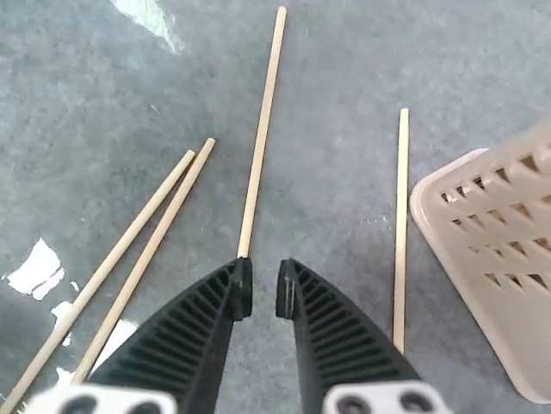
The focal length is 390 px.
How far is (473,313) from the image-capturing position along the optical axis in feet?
0.727

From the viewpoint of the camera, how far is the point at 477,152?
239 millimetres

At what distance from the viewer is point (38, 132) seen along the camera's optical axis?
0.719 ft

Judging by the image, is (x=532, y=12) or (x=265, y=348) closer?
(x=265, y=348)

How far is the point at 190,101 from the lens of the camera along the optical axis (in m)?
0.231

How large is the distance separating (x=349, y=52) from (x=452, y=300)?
16.4 centimetres

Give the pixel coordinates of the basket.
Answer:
(491, 250)

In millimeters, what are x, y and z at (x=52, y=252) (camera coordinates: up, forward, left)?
(-24, 209, 124)

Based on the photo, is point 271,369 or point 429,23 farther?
point 429,23

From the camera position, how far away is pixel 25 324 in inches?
7.93

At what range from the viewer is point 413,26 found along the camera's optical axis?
0.255 meters

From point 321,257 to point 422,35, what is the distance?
0.160 meters

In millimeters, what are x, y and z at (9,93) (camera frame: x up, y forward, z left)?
(65, 221, 157)

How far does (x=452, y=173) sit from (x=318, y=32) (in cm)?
12.5

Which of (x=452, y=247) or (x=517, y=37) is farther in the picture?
(x=517, y=37)

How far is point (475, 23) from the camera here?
260 mm

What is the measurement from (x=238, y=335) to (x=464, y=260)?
0.128 meters

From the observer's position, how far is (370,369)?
0.275 ft
